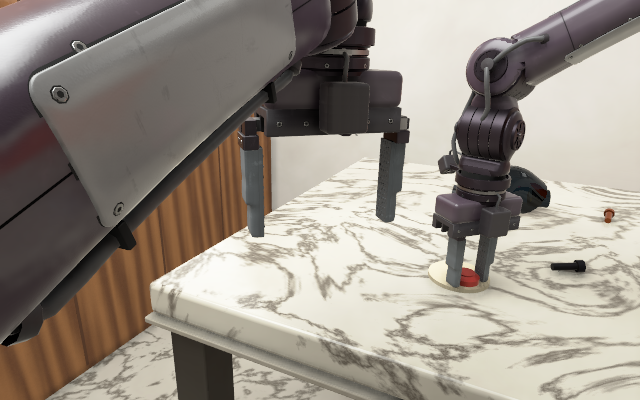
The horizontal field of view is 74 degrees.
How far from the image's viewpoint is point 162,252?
69.75 inches

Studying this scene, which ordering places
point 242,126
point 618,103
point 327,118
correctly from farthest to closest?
point 618,103 → point 242,126 → point 327,118

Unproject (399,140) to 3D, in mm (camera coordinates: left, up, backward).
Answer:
(-67, 50, -357)

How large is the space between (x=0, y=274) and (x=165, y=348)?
68.49 inches

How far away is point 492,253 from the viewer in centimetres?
60.2

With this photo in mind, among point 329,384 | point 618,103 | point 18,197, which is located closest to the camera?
point 18,197

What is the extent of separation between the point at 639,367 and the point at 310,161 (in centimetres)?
196.5

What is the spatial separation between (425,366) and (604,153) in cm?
170.7

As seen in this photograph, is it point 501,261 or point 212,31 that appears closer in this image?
point 212,31

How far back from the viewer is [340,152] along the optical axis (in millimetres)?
2250

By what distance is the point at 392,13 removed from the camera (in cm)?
193.9

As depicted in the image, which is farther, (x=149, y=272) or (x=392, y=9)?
(x=392, y=9)

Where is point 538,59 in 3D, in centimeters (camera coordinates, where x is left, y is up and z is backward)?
(-24.4, 15.7, -47.2)

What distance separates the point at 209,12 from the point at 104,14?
38 millimetres

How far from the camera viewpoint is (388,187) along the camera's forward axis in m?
0.37

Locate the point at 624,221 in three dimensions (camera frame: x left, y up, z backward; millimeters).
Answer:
(-641, -45, -887)

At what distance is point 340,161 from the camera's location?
89.17 inches

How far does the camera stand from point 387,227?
82.5 cm

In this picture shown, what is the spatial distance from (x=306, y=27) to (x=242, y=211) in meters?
2.10

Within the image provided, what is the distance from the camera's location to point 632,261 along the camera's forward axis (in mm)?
709

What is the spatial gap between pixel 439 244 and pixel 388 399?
34.4 centimetres

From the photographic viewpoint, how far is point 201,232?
1984 millimetres

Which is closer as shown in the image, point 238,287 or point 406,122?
point 406,122
